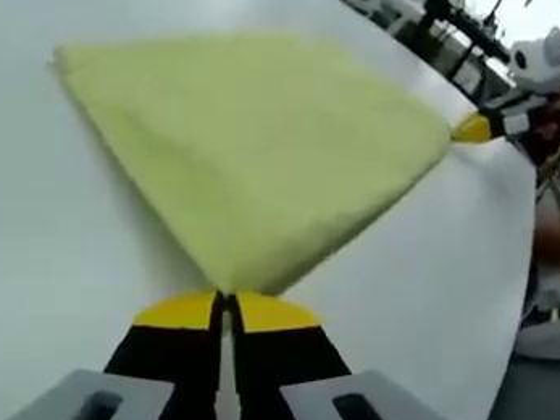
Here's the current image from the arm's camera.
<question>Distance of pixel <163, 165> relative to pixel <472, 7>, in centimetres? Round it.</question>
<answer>84 cm.</answer>
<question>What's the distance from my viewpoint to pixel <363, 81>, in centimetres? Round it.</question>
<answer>38 cm.</answer>
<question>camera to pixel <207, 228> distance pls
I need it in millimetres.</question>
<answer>160 mm.</answer>
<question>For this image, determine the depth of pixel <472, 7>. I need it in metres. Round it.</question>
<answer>0.63 m.</answer>
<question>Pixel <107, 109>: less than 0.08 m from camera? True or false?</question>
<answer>False.</answer>
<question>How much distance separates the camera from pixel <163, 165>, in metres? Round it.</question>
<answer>0.17 m.</answer>
